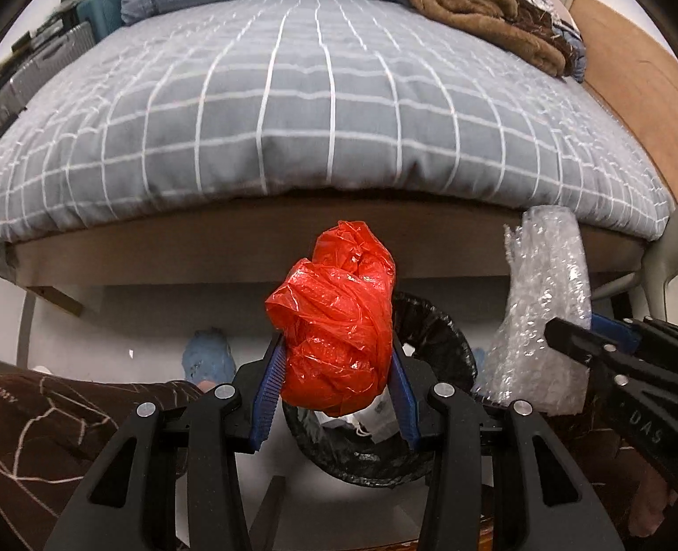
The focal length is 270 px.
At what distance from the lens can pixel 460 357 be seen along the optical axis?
374 mm

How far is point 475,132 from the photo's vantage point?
0.583ft

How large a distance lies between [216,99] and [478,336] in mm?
732

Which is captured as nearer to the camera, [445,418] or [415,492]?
[445,418]

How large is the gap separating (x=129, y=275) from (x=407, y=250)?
0.40m

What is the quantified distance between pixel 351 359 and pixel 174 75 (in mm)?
257

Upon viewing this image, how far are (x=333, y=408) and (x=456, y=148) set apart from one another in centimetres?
19.3

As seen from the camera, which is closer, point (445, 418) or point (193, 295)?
point (445, 418)

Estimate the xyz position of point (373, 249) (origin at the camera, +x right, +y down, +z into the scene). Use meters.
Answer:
(0.015, -0.011, 0.119)

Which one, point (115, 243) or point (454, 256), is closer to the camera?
point (115, 243)

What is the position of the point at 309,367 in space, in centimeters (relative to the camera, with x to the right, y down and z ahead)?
(-1.1, 3.3, 9.5)

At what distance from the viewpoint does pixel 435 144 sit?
17.6cm

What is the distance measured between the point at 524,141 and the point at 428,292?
1.724ft

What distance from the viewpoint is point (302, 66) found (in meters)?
0.17

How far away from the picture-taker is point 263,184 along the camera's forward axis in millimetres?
185

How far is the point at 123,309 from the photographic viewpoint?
575 millimetres

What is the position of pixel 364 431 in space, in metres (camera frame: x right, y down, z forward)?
(0.049, 0.291, 0.449)

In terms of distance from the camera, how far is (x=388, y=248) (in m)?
0.32

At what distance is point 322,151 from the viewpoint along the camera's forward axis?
0.17 metres

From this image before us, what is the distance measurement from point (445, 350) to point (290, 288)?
0.38m

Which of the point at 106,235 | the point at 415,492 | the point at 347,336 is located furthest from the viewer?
the point at 415,492

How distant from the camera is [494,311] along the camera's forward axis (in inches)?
26.59

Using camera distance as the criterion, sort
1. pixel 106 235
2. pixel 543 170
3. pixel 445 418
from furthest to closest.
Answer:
pixel 106 235, pixel 543 170, pixel 445 418
